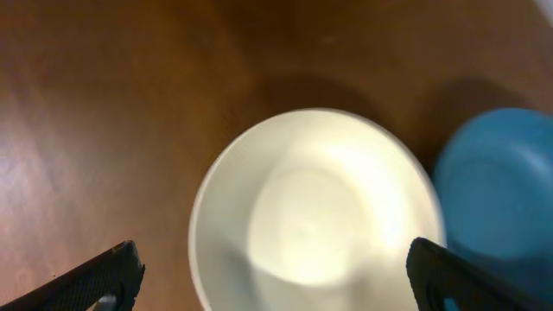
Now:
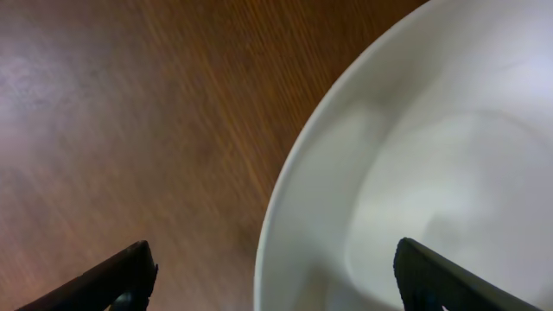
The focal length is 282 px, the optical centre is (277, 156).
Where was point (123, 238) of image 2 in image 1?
[127, 237]
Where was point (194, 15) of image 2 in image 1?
[178, 122]
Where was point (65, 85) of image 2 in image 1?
[109, 153]
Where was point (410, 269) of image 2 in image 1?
on the gripper
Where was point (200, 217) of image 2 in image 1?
[173, 224]
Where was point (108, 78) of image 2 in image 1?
[132, 150]
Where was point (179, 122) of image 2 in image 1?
[166, 172]
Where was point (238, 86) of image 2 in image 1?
[197, 155]
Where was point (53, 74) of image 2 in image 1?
[104, 148]
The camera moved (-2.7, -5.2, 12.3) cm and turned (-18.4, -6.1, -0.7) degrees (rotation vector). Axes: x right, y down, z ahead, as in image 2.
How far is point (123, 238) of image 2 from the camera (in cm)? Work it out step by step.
In image 1: (127, 237)
Lens distortion: small
Corrected for the turn = (127, 237) rotated by (18.4, 6.1, 0.7) degrees = (168, 141)
Parallax in y = 141 - 238 = -97 px
Pixels from centre = 141 - 156 = -15 px
Depth = (focal length * move down - pixels from centre * move ahead) / parallax = (282 * (-5.2) - (-15) * 12.3) / (-97) = (-1466.4 - (-184.5)) / (-97) = -1281.9 / (-97) = 13.2 cm
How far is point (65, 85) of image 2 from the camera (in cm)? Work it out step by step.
In image 1: (109, 153)
Lens distortion: small
Corrected for the turn = (109, 153) rotated by (18.4, 6.1, 0.7) degrees = (140, 60)
Parallax in x = 140 - 65 = 75 px
Pixels from centre = 140 - 277 = -137 px
Depth = (focal length * move right - pixels from centre * move ahead) / parallax = (282 * (-2.7) - (-137) * 12.3) / 75 = (-761.4 - (-1685.1)) / 75 = 923.7 / 75 = 12.3 cm
